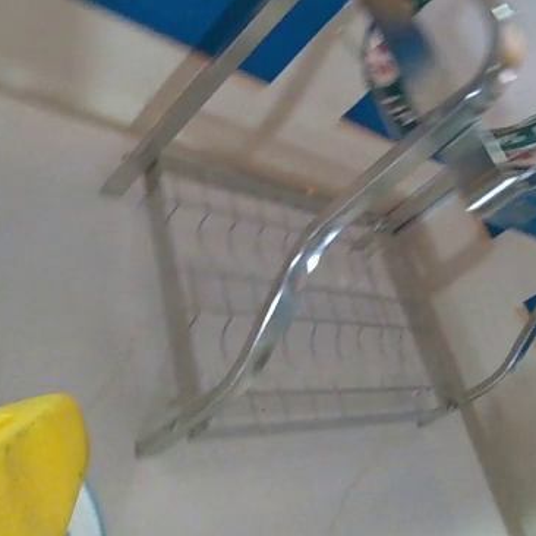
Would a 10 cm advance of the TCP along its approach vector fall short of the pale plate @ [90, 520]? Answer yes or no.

yes

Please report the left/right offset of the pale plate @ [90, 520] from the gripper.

left 17.9 cm

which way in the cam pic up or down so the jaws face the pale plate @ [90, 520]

down

